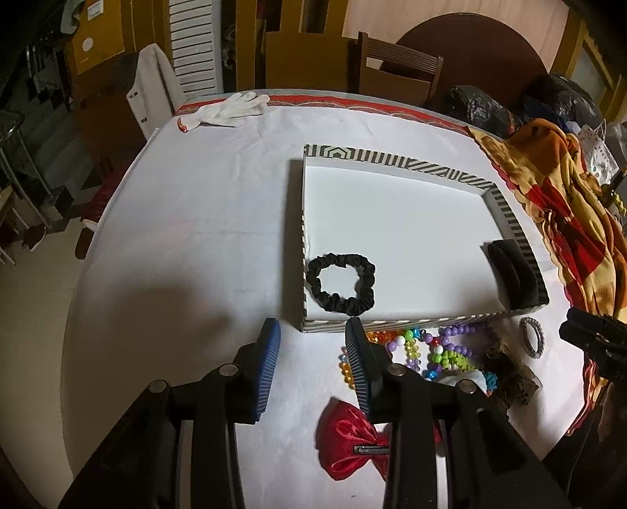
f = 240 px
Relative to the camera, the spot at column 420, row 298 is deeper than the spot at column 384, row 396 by 0.157 m.
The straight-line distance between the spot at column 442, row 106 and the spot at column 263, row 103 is 0.795 m.
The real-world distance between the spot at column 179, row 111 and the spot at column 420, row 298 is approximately 0.578 m.
